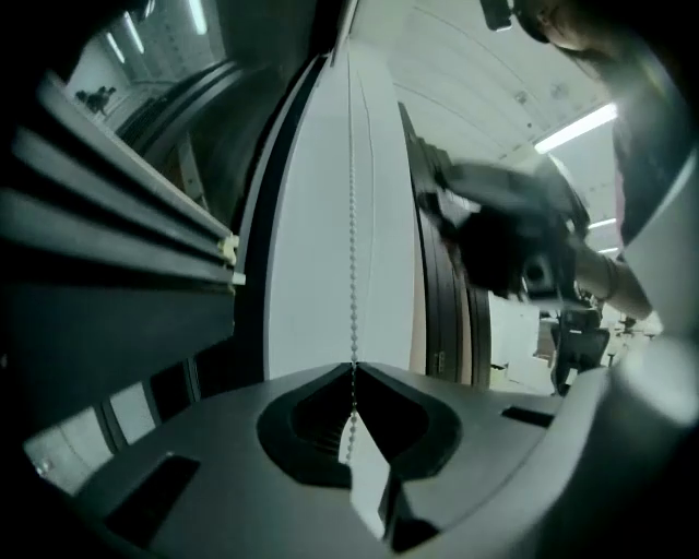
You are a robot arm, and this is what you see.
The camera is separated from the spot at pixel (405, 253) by 30 cm.
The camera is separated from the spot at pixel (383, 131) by 32 cm.
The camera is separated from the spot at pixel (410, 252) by 30 cm.
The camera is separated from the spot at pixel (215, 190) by 13 cm.
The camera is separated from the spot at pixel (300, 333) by 24 cm.
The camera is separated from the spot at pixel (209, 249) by 12 cm.
